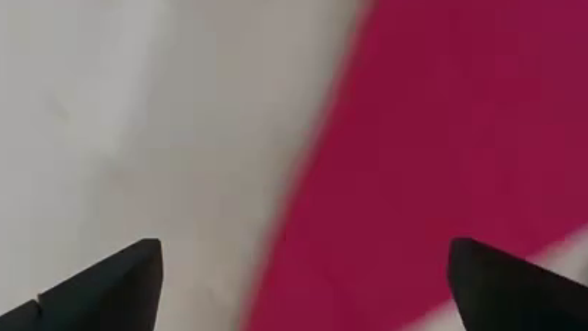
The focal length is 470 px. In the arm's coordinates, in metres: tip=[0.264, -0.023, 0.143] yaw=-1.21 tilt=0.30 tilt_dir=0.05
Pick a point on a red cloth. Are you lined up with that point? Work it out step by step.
Red cloth: pixel (532, 97)
Spot straight below the gripper: (259, 199)
Error right in the image ≈ 0.153 m
Error up in the image ≈ 0.057 m
Image right, in the arm's axes = (cos(yaw), sin(yaw)) = (cos(-1.21), sin(-1.21)) = (0.353, -0.936)
Image up, in the arm's axes = (-sin(yaw), cos(yaw)) = (0.936, 0.353)
Move = error right * image right + error up * image up = 0.153 * (0.353, -0.936) + 0.057 * (0.936, 0.353) = (0.107, -0.123) m
Target = tip + move = (0.264, -0.023) + (0.107, -0.123) = (0.371, -0.146) m
Distance to move = sqrt(0.107^2 + (-0.123)^2) = 0.163 m
Lined up (within 0.02 m)? 0.163 >= 0.02, so no
